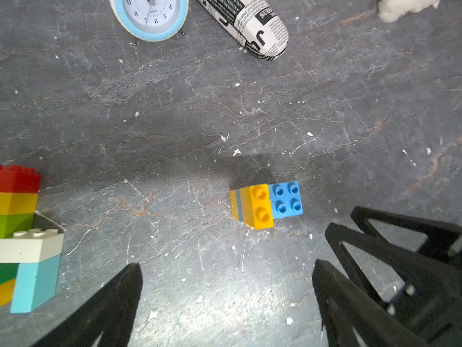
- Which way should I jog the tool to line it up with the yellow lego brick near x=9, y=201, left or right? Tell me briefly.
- Looks like left.
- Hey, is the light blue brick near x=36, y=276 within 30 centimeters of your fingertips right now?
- Yep
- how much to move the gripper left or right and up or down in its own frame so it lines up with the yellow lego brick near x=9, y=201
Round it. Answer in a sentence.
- Shift 20 centimeters to the left and 2 centimeters down.
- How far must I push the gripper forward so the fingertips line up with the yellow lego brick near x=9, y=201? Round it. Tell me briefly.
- Roughly 8 centimeters ahead of the tips.
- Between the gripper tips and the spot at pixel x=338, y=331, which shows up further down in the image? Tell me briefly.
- In the image, the spot at pixel x=338, y=331 appears further down.
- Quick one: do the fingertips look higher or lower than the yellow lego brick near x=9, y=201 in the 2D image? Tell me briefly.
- In the 2D image, the fingertips appear lower than the yellow lego brick near x=9, y=201.
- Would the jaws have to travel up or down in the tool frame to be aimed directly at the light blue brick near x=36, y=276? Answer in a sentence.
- In the gripper frame, the vertical direction toward the light blue brick near x=36, y=276 is down.
